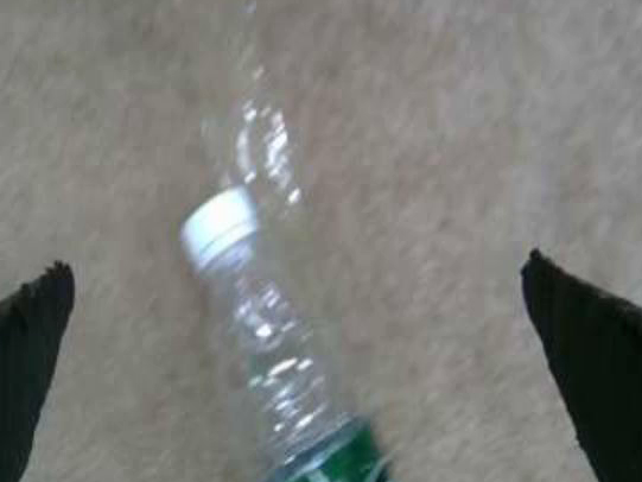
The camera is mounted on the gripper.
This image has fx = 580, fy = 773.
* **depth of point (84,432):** 9.7 inches
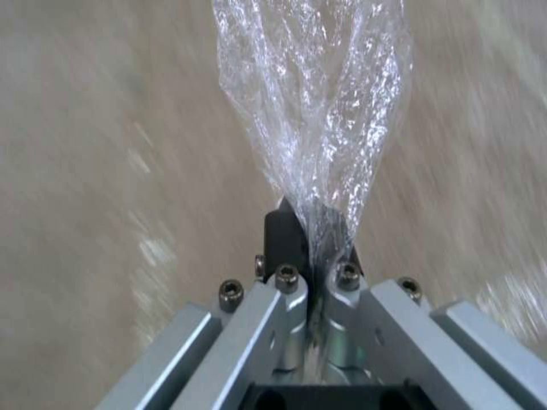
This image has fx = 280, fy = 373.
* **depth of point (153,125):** 17.1 inches
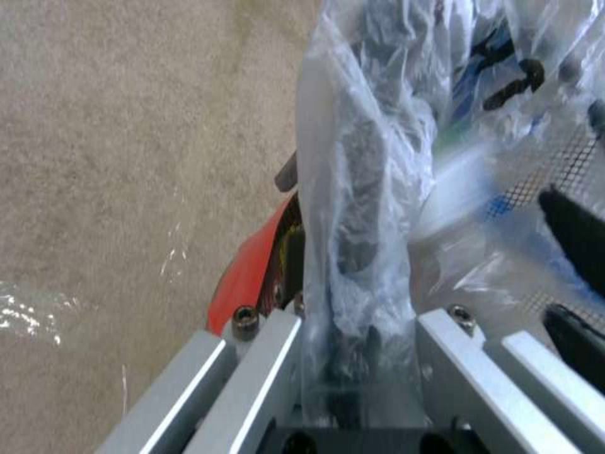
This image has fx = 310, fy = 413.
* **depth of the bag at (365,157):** 3.7 inches
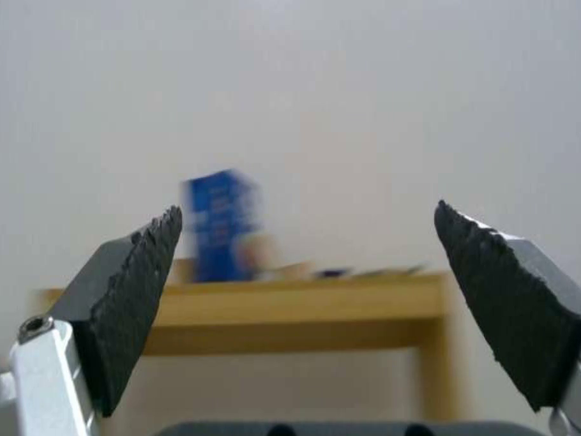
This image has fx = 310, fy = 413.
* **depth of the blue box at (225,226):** 42.2 inches
